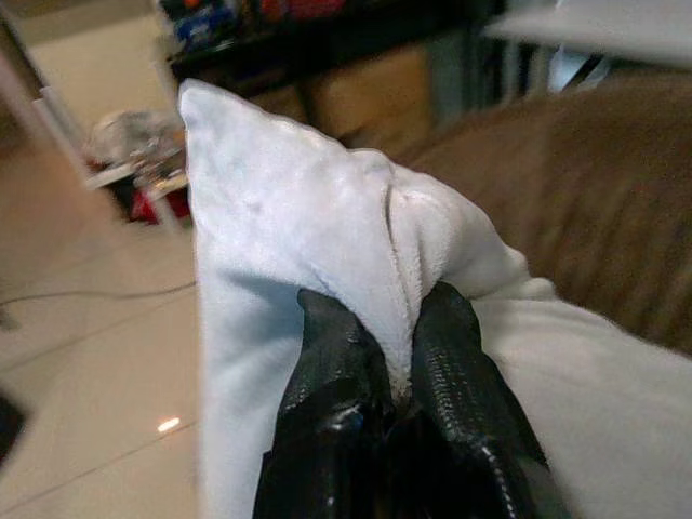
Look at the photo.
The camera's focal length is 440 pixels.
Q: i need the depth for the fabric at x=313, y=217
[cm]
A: 9.4 cm from the camera.
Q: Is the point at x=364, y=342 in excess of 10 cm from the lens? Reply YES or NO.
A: NO
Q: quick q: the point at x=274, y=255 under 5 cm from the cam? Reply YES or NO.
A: NO
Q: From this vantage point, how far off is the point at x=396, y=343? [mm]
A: Roughly 72 mm.
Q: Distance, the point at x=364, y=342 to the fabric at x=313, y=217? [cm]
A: About 3.5 cm, straight-line.
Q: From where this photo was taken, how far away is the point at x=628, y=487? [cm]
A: It's about 8.6 cm away.
